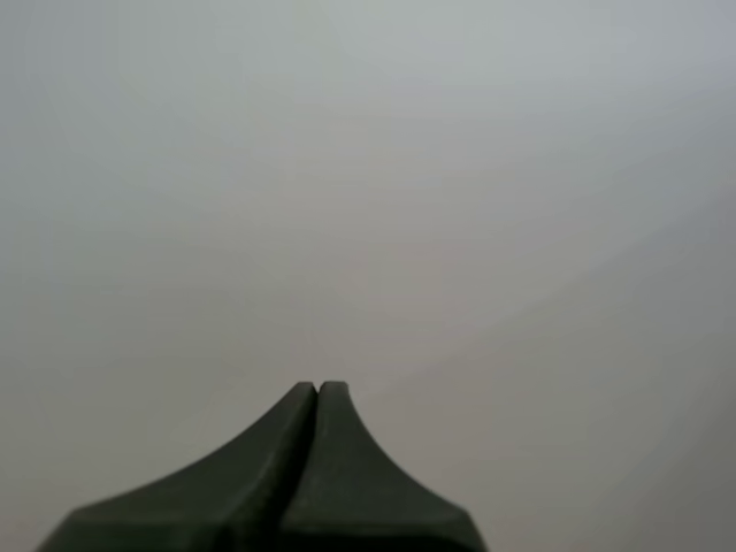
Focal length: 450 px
Prompt: From where this photo was taken, how far away is the spot at pixel (61,199)? I need it in cm. Round it.
Response: 32 cm

Prompt: Depth to the spot at pixel (459,262), please. I need it in cm. Round it.
Response: 34 cm

Prompt: Between the spot at pixel (192,274) and the spot at pixel (487,475), which is at greater depth?
Response: The spot at pixel (487,475)

Prompt: Is the spot at pixel (223,406) or the spot at pixel (658,104) the nearer one?
Response: The spot at pixel (658,104)

Prompt: what depth is the spot at pixel (94,354) at
I need it in cm. Round it.
Response: 35 cm

Prompt: Between the spot at pixel (61,199) and the spot at pixel (223,406), what's the distance? I need it in cm. Round it.
Response: 20 cm

